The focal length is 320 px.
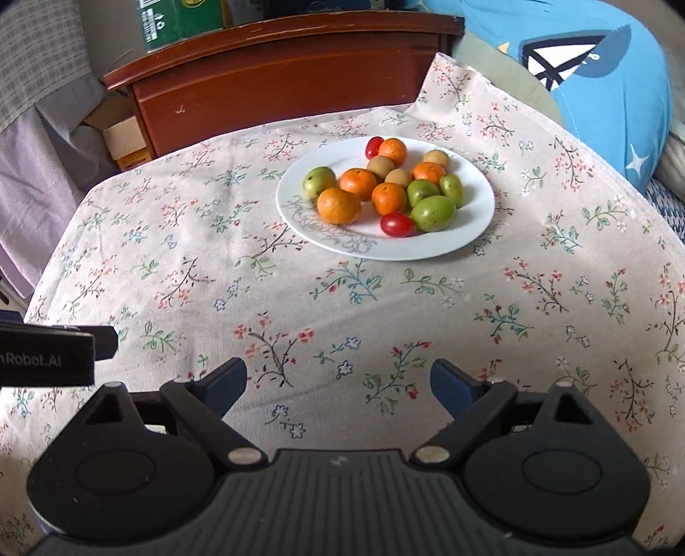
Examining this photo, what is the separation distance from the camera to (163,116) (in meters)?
0.36

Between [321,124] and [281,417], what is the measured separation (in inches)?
15.51

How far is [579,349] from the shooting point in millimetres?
176

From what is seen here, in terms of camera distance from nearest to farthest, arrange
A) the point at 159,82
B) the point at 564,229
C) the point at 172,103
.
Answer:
the point at 564,229, the point at 159,82, the point at 172,103

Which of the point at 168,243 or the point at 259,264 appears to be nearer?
the point at 259,264

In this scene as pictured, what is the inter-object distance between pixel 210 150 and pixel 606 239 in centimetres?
47.5

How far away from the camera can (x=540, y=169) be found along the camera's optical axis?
258mm

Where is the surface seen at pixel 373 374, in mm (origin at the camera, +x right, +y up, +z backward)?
(22, -52, -186)

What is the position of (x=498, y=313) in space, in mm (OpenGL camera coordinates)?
(113, -18, -204)

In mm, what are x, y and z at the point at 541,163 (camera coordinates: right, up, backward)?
(204, 125, -253)

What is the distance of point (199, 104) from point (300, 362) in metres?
0.39

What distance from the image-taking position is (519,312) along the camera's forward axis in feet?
0.67

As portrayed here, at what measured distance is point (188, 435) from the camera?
0.215 ft

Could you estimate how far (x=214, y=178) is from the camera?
346 mm

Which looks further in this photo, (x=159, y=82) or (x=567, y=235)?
(x=159, y=82)

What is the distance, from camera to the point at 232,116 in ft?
1.27

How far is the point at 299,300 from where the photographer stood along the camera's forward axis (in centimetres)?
22.6

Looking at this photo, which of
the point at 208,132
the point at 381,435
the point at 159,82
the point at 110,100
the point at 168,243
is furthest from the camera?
the point at 110,100

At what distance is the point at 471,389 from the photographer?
0.09m

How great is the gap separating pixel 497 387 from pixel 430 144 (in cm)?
32.8

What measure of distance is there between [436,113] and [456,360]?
1.212 ft

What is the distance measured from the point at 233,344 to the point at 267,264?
0.07 meters
